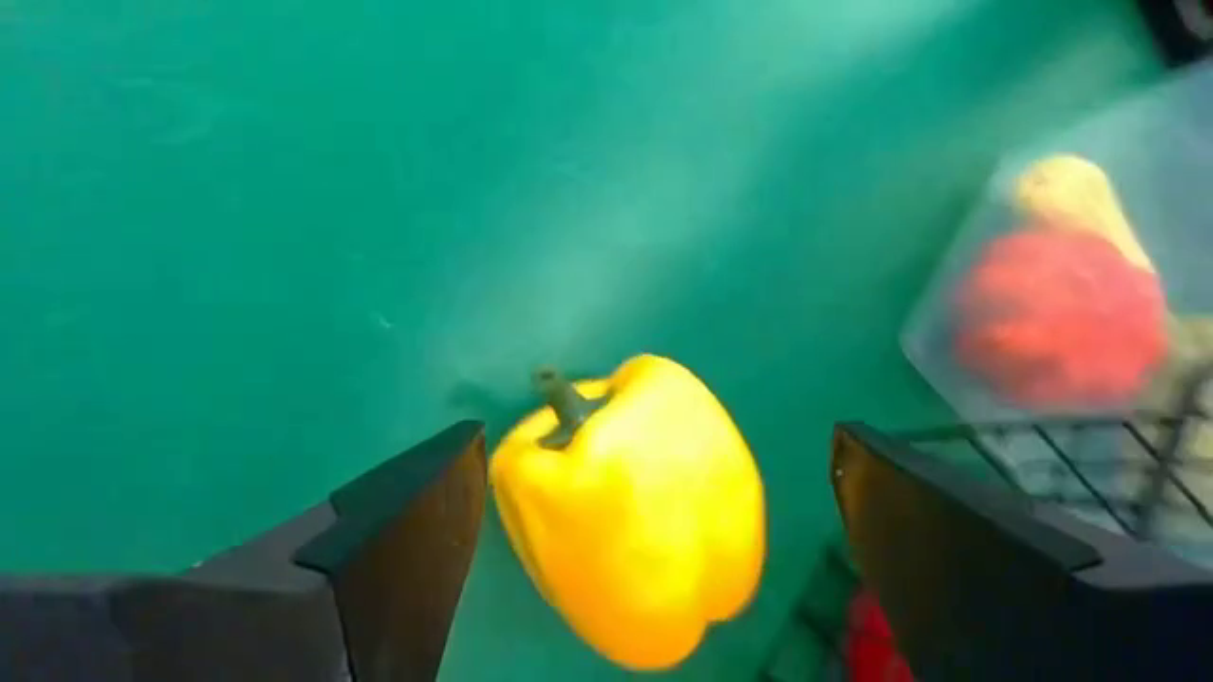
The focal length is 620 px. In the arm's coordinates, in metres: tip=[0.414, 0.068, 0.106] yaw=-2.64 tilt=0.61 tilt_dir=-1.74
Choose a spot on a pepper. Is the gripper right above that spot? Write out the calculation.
Pepper: at (637, 512)
Where the gripper would land: (575, 443)
Offset right in the image ≈ 0.014 m
Offset up in the image ≈ -0.017 m
Image right, in the arm's axes = (cos(yaw), sin(yaw)) = (cos(-2.64), sin(-2.64)) = (-0.877, -0.481)
Image up, in the arm's axes = (-sin(yaw), cos(yaw)) = (0.481, -0.877)
Move = offset right * image right + offset up * image up = 0.014 * (-0.877, -0.481) + (-0.017) * (0.481, -0.877) = (-0.020, 0.008) m
Goal = tip + move = (0.414, 0.068) + (-0.020, 0.008) = (0.394, 0.076) m
Distance to move = sqrt((-0.020)^2 + 0.008^2) = 0.022 m
Lined up (within 0.02 m)? 0.022 >= 0.02, so no
